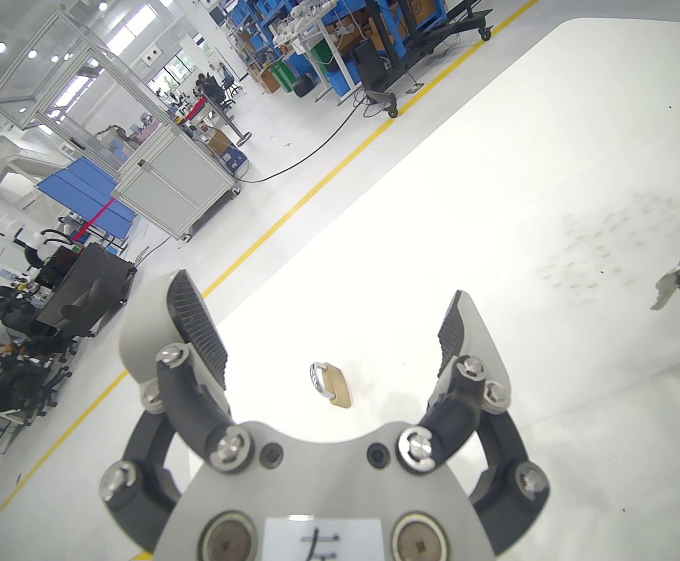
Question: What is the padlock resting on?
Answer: The padlock is lying on a white surface.

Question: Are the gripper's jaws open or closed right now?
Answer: Wide open

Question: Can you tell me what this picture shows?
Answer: A two-fingered gripper points at a brass-coloured padlock on a white surface, with a bright workshop full of equipment, shelves and a yellow floor line behind it.

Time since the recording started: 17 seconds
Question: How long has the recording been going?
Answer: The recording has been going for 17 seconds.

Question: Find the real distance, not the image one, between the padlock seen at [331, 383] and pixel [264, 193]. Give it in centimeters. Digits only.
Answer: 240

